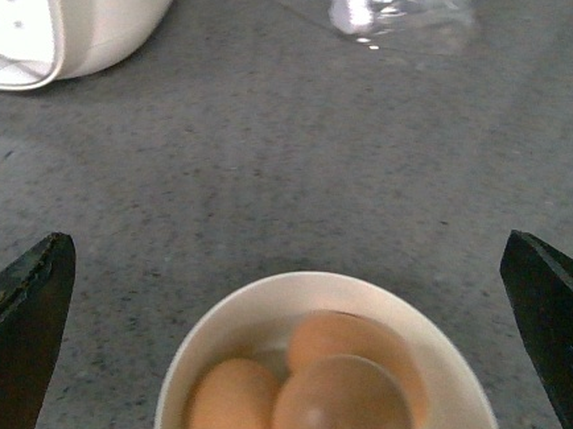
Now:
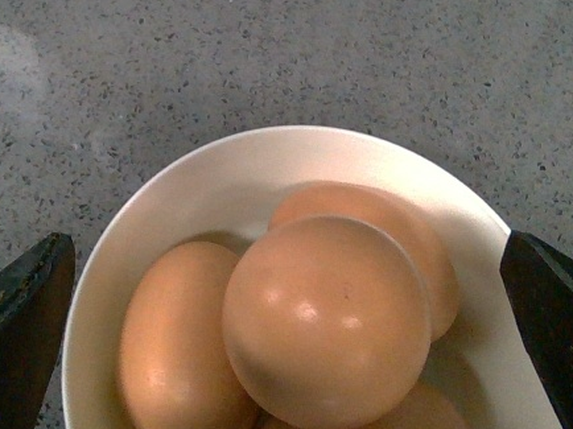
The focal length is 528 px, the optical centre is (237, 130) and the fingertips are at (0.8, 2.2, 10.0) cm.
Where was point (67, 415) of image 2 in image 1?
out of view
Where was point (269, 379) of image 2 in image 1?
out of view
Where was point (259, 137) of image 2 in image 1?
[281, 280]
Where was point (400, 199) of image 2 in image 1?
[386, 330]
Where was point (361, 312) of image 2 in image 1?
out of view
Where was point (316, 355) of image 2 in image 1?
out of view
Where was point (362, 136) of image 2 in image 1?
[359, 283]
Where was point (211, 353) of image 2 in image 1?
out of view
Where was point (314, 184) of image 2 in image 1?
[322, 314]
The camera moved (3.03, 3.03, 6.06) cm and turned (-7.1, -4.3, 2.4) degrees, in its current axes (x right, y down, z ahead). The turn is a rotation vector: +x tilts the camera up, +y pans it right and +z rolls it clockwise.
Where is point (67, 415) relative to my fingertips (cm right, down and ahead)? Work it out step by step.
In image 1: out of view, so can't triangulate
Estimated depth ≈ 11.4 cm
Right of the camera = (x - centre x) * depth / focal length = (67 - 237) * 11.4 / 528 = -3.7 cm
Down from the camera = (y - centre y) * depth / focal length = (415 - 130) * 11.4 / 528 = 6.2 cm
From the fingertips = (right, down, depth) - fingertips = (-3.7, 6.2, 11.4) - (0.8, 2.2, 10.0) = (-4.5, 4.0, 1.4) cm
Between the fingers? no
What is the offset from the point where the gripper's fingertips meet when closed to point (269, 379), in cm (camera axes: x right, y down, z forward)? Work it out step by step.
In image 1: out of view, so can't triangulate
Estimated depth ≈ 9.8 cm
Right of the camera = (x - centre x) * depth / focal length = (269 - 237) * 9.8 / 528 = 0.6 cm
Down from the camera = (y - centre y) * depth / focal length = (379 - 130) * 9.8 / 528 = 4.6 cm
From the fingertips = (right, down, depth) - fingertips = (0.6, 4.6, 9.8) - (0.8, 2.2, 10.0) = (-0.2, 2.4, -0.2) cm
Between the fingers? no
